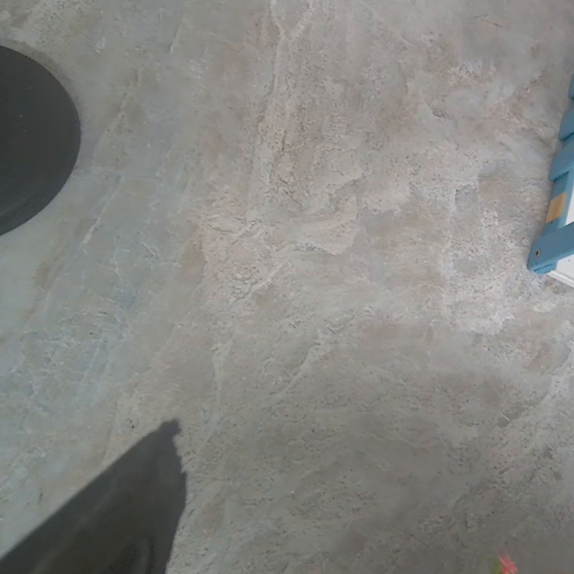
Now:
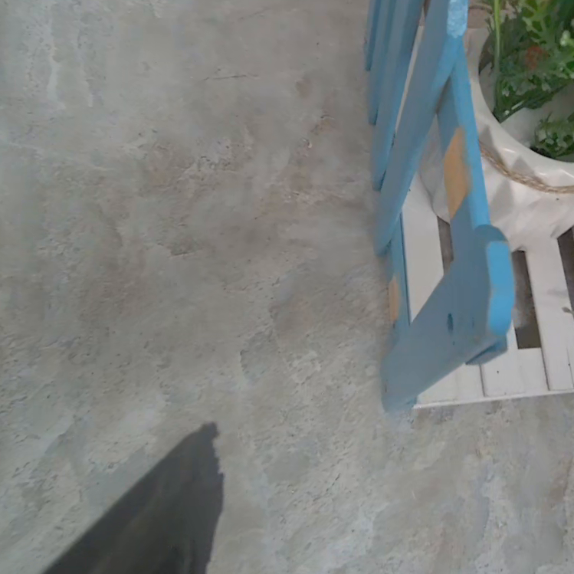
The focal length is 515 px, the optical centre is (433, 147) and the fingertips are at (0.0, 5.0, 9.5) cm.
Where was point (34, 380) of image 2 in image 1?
[346, 143]
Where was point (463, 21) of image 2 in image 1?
out of view
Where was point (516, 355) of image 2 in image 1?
out of view
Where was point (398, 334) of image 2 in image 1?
[554, 227]
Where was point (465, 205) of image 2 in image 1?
out of view
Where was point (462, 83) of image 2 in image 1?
out of view
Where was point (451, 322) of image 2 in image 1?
out of view
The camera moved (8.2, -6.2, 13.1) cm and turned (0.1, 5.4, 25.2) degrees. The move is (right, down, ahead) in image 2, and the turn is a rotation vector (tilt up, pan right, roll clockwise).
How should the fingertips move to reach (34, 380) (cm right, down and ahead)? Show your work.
Match in image 1: (346, 143)
Lens distortion: small
Corrected for the turn = (346, 143) rotated by (-0.1, -5.4, -25.2) degrees = (304, 193)
Disparity in x = 304 - 34 = 270 px
Pixels from centre = 304 - 433 = -129 px
Depth = (focal length * move right - pixels from centre * move ahead) / disparity = (515 * 8.2 - (-129) * 13.1) / 270 = (4223 - (-1689.9)) / 270 = 5912.9 / 270 = 21.9 cm
Right of the camera ≈ -17.0 cm
Down from the camera ≈ 9.3 cm
Offset = (right, down, depth) - fingertips = (-17.0, 9.3, 21.9) - (0.0, 5.0, 9.5) = (-17.0, 4.3, 12.4) cm
Is that point where the fingertips would close? no
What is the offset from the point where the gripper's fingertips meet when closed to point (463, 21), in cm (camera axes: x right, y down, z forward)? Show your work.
Match in image 1: out of view, so can't triangulate
Estimated depth ≈ 13.4 cm
Right of the camera ≈ 0.8 cm
Down from the camera ≈ -3.1 cm
Offset = (right, down, depth) - fingertips = (0.8, -3.1, 13.4) - (0.0, 5.0, 9.5) = (0.8, -8.1, 3.9) cm
Is that point where the fingertips would close? no
